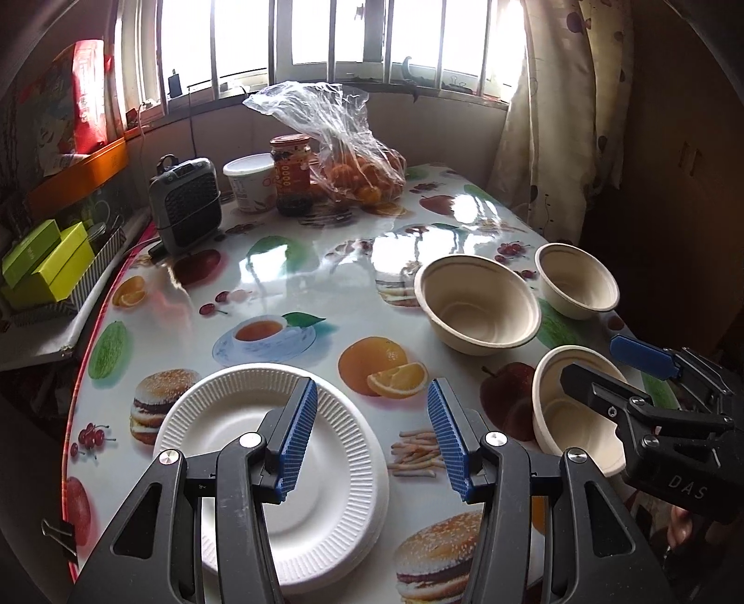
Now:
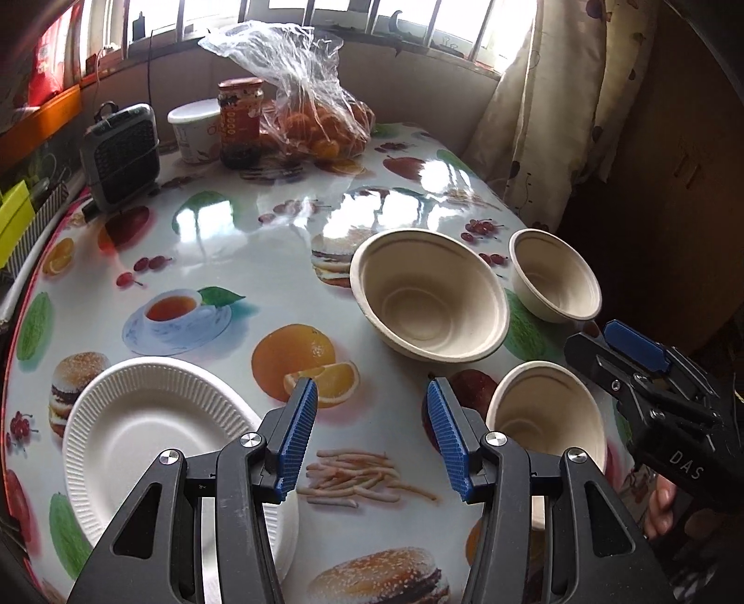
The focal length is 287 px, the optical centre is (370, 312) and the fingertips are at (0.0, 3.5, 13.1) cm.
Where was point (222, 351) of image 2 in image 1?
[311, 361]
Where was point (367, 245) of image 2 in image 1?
[423, 270]
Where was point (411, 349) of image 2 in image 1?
[475, 342]
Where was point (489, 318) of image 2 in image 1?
[525, 318]
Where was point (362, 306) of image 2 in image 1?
[429, 314]
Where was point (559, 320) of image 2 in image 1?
[584, 316]
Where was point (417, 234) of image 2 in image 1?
[460, 258]
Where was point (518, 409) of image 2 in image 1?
[556, 390]
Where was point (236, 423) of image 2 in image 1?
[339, 413]
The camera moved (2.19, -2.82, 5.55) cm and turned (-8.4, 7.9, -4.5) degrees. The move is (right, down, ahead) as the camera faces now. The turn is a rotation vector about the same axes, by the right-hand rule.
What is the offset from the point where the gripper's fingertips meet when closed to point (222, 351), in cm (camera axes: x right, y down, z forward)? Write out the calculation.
Match in image 1: (311, 361)
Lens distortion: too large to triangulate
Estimated depth ≈ 19.9 cm
Right of the camera ≈ -11.4 cm
Down from the camera ≈ 3.1 cm
From the fingertips = (right, down, depth) - fingertips = (-11.4, 3.1, 19.9) - (0.0, 3.5, 13.1) = (-11.4, -0.4, 6.8) cm
Is that point where the fingertips would close? no
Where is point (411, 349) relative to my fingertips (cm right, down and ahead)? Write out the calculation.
Match in image 1: (475, 342)
Lens distortion: small
With the camera's turn undone = (475, 342) rotated by (8.4, -7.9, 4.5) degrees = (431, 306)
Disparity in y = 306 - 349 = -43 px
Pixels from centre = 306 - 312 = -6 px
Depth = (focal length × move down - pixels from centre × move ahead) / disparity = (287 × (-2.82) - (-6) × 5.55) / (-43) = (-809.34 - (-33.3)) / (-43) = -776.04 / (-43) = 18.0 cm
Right of the camera = (x - centre x) × depth / focal length = (411 - 370) × 18.0 / 287 = 2.6 cm
Down from the camera = (y - centre y) × depth / focal length = (349 - 312) × 18.0 / 287 = 2.3 cm
From the fingertips = (right, down, depth) - fingertips = (2.6, 2.3, 18.0) - (0.0, 3.5, 13.1) = (2.6, -1.2, 4.9) cm
Is that point where the fingertips would close? no
